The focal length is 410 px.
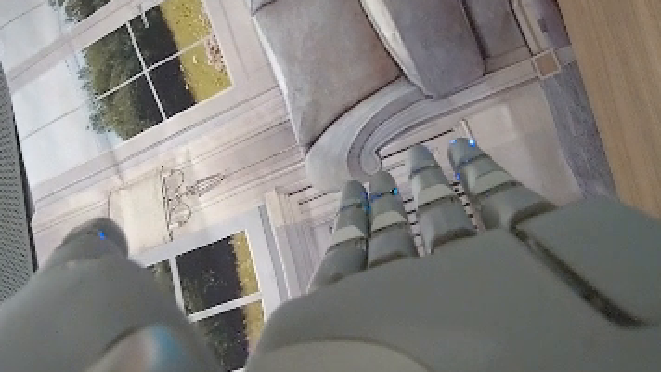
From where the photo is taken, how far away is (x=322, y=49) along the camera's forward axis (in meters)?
0.568

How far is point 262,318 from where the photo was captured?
58.5cm

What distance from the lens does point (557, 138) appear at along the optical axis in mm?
491

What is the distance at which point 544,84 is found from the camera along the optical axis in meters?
0.491

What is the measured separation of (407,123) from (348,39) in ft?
0.441

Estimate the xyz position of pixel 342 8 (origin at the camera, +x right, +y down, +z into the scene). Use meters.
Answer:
(0.016, -0.224, 0.549)

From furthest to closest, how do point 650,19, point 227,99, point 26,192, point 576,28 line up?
point 26,192 → point 227,99 → point 576,28 → point 650,19

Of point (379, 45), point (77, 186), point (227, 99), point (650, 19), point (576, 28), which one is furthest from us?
point (77, 186)

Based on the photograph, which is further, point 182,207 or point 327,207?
point 182,207

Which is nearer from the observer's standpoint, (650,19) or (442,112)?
(650,19)

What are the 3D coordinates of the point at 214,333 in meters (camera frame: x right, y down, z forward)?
(-0.167, 0.192, 0.607)

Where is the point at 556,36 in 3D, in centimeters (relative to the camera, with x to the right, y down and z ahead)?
(26.9, -16.6, 48.8)

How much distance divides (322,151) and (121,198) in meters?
0.359

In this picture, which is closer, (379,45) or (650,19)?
(650,19)

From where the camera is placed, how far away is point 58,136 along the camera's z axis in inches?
27.28

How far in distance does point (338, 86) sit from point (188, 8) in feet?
0.847

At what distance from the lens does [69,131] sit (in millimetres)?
688

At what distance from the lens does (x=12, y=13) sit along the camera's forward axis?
72.8cm

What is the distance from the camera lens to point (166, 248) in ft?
2.111

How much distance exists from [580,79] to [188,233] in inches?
22.10

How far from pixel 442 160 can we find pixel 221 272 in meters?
0.345

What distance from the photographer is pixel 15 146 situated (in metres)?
1.462

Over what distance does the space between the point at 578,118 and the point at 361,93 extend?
0.862 ft
